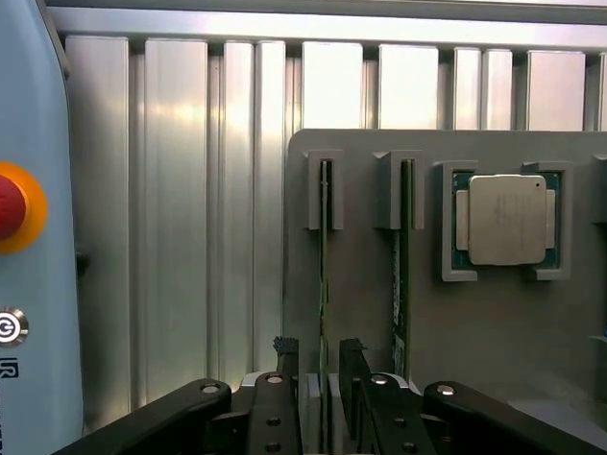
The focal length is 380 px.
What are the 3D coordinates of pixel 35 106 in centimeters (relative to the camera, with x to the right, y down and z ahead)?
(-10.9, -4.9, 15.3)

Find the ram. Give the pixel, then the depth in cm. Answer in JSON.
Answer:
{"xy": [324, 267], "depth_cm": 17.0}

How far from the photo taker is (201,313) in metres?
0.197

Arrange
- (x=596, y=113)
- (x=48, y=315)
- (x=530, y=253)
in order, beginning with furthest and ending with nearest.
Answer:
(x=596, y=113) > (x=530, y=253) > (x=48, y=315)

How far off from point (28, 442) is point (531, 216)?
248 mm

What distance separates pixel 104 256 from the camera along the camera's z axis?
0.193 metres

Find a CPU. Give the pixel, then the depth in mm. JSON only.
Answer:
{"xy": [506, 221], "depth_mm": 179}

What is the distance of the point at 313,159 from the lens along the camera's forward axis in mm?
168

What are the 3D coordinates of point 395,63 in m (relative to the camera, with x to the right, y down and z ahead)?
(0.048, -0.085, 0.197)

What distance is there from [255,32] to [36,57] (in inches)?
3.87

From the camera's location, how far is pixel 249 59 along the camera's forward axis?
0.195 metres

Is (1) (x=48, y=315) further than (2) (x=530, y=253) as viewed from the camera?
No

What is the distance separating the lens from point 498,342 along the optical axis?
19.4 cm

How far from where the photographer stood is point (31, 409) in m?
0.159

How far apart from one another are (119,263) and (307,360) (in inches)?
4.29

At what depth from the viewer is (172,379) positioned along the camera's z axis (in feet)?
0.646

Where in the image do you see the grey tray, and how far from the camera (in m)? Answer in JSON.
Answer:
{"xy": [497, 333], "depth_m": 0.194}

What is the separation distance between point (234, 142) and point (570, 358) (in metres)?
0.210

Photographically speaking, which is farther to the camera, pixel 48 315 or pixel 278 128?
pixel 278 128

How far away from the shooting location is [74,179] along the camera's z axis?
0.191 metres
